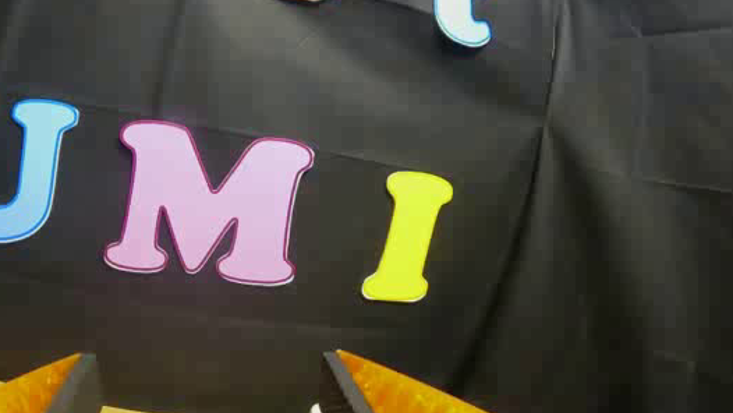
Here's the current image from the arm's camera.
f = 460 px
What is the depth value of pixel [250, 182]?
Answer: 28.8 inches
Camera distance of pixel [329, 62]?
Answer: 29.6 inches
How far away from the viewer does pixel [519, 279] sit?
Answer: 36.4 inches
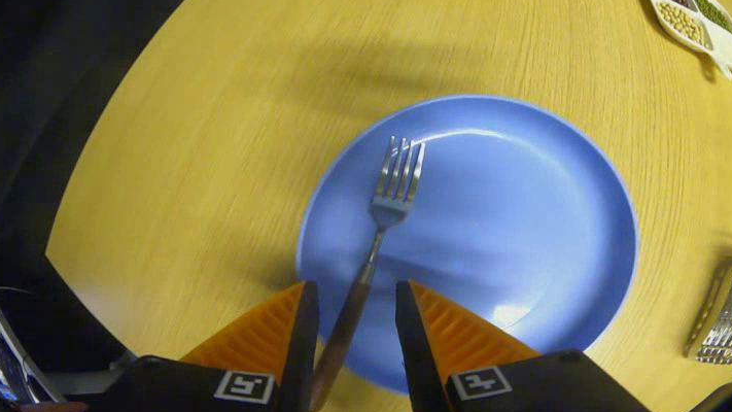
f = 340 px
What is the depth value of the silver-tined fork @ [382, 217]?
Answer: 8.1 inches
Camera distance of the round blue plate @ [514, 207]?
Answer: 7.6 inches
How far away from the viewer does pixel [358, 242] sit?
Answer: 8.2 inches
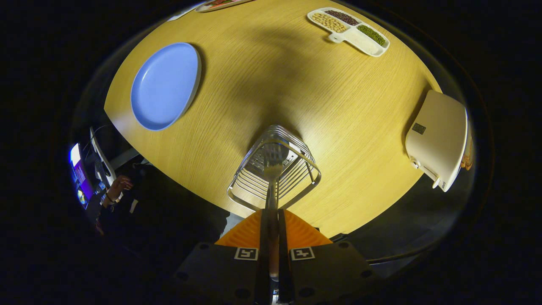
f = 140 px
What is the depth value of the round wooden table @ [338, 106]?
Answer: 7.2 inches
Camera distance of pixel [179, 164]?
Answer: 10.4 inches
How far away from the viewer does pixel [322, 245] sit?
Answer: 2.6 inches
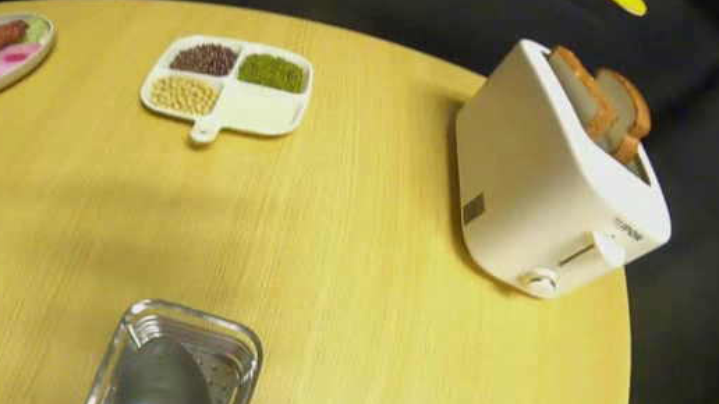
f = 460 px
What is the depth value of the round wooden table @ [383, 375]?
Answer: 11.8 inches
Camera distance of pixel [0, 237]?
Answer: 10.9 inches
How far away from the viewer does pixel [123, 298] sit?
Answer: 10.9 inches
